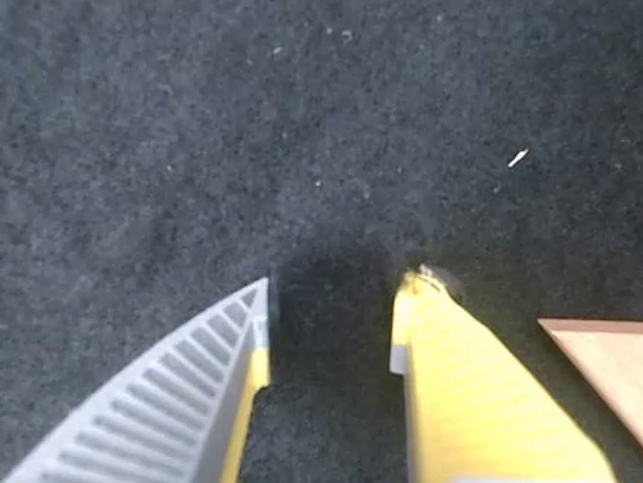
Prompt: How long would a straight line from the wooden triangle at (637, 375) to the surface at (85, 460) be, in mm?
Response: 105 millimeters

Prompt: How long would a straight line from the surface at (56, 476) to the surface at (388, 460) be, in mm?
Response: 76 millimeters

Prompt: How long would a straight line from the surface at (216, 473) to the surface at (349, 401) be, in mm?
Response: 48 millimeters

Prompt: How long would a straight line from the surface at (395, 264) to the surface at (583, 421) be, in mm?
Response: 54 millimeters

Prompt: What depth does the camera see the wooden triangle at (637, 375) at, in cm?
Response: 13.4 centimeters

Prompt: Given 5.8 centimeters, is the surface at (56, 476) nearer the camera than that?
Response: nope

